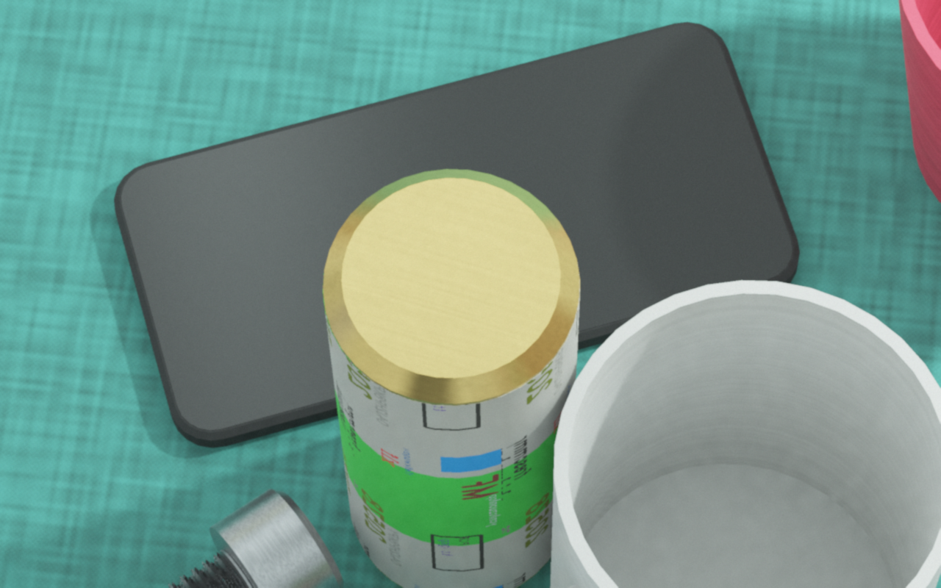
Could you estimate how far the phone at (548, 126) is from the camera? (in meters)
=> I'd say 0.852 meters.
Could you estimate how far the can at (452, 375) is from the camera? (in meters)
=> I'd say 0.689 meters.
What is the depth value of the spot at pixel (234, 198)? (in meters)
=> Roughly 0.845 meters from the viewpoint.
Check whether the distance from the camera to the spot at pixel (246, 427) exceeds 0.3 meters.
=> Yep.
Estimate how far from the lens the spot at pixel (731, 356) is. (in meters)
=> Its depth is about 0.758 meters.
